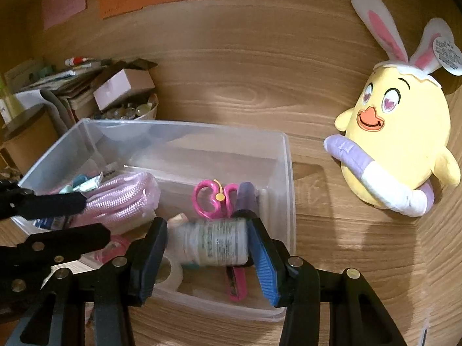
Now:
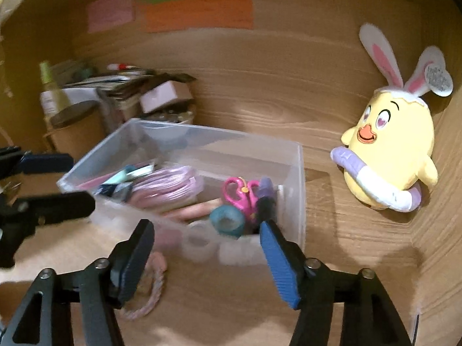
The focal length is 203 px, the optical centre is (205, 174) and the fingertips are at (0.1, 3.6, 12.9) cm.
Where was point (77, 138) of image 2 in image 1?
[28, 149]
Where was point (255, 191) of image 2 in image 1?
[233, 198]
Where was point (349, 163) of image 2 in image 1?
[351, 158]
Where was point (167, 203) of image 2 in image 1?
[118, 225]
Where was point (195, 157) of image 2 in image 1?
[159, 158]
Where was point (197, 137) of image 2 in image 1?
[161, 134]
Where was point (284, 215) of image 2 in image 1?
[270, 228]
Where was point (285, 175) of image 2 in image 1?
[269, 173]
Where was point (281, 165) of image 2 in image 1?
[263, 161]
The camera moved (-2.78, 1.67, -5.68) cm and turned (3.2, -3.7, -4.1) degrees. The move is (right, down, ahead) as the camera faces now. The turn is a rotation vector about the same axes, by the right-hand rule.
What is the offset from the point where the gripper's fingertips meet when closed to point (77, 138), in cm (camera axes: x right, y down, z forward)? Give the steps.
Same point in image 1: (28, 149)
Lens distortion: too large to triangulate
Estimated depth ≈ 27.0 cm
Right of the camera ≈ -20.2 cm
Down from the camera ≈ -5.6 cm
Offset = (right, down, depth) - fingertips = (-20.2, -5.6, 27.0) - (0.1, 3.6, 12.9) = (-20.3, -9.2, 14.1) cm
Would the fingertips close on that exact spot? no
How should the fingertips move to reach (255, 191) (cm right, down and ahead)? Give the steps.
Same point in image 1: (233, 198)
Lens distortion: small
With the camera's turn undone = (233, 198) rotated by (-3.2, 3.7, 4.1) degrees = (245, 212)
Parallax in y = 212 - 191 = 21 px
Pixels from centre = 212 - 174 = 38 px
Depth = (focal length × move down - pixels from centre × move ahead) / parallax = (203 × 1.67 - 38 × (-5.68)) / 21 = (339.01 - (-215.84)) / 21 = 554.85 / 21 = 26.4 cm
Right of the camera ≈ 6.7 cm
Down from the camera ≈ 2.3 cm
Offset = (right, down, depth) - fingertips = (6.7, 2.3, 26.4) - (0.1, 3.6, 12.9) = (6.6, -1.3, 13.5) cm
Would the fingertips close on that exact spot? no
